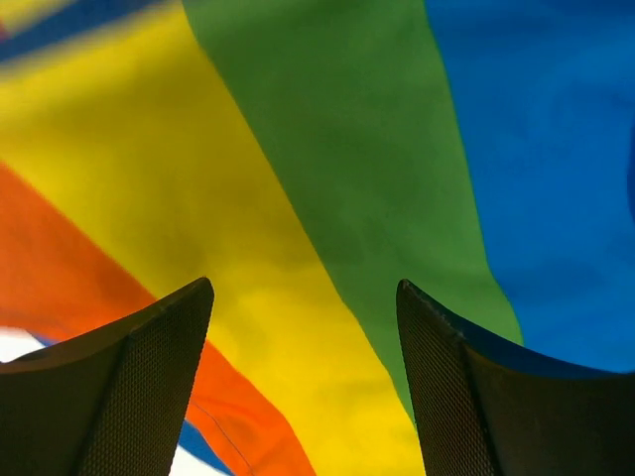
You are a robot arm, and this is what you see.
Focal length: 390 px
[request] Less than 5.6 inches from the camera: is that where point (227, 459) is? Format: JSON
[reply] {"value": false}
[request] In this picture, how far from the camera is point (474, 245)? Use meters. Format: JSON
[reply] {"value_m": 0.198}
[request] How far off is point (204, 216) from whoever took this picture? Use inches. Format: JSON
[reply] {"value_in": 6.6}
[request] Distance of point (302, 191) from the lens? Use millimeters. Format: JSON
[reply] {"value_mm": 169}
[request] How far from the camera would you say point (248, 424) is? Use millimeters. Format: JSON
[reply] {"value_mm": 231}
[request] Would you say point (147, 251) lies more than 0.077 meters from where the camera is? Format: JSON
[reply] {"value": true}
